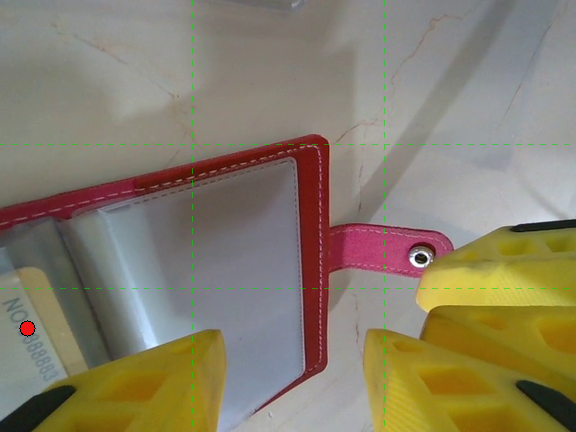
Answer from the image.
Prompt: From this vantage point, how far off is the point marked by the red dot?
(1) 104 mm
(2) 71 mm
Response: (2)

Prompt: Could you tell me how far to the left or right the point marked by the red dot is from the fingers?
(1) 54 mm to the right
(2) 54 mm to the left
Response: (2)

